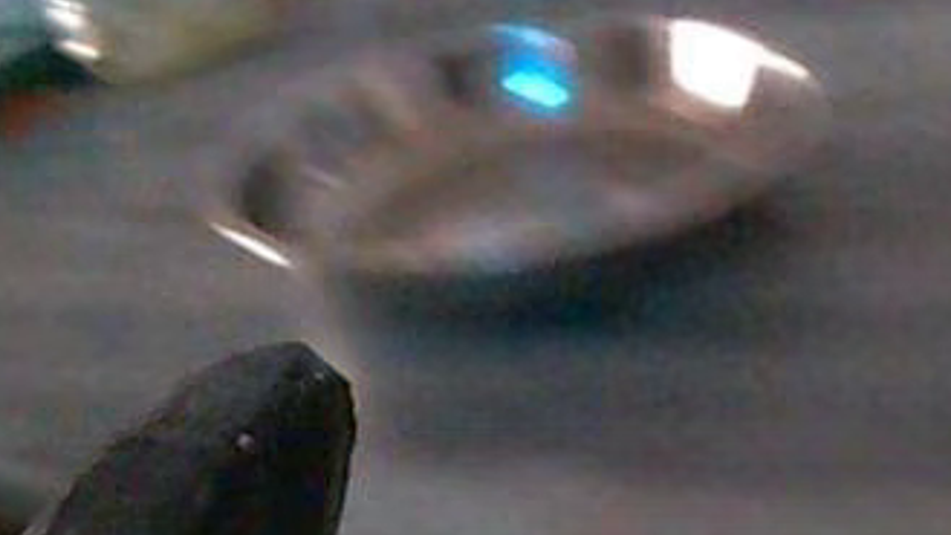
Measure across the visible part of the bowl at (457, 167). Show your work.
True size ~ 13.7 cm
Opposite edges: (218, 186), (821, 140)
Size in the image = sqrt((821 - 218)**2 + (186 - 140)**2) = 605 px
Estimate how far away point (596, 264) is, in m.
0.234
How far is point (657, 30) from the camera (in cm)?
31.8
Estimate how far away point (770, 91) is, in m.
0.287
